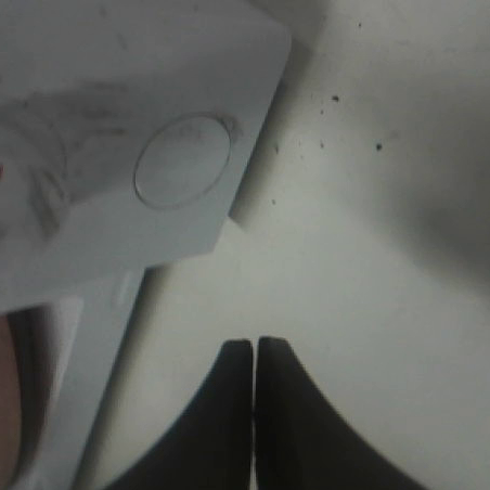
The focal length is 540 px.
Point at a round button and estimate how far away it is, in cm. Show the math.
Position in the image: (183, 159)
Endpoints: (152, 206), (212, 117)
Size in the image = √((212 - 152)² + (206 - 117)²) = 107 px
Real size ≈ 3.4 cm
Depth = focal length · real size / size in the image = 540 · 3.4 / 107 = 17.2 cm
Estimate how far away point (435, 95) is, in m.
0.155
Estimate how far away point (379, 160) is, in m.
0.171
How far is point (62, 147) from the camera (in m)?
0.138
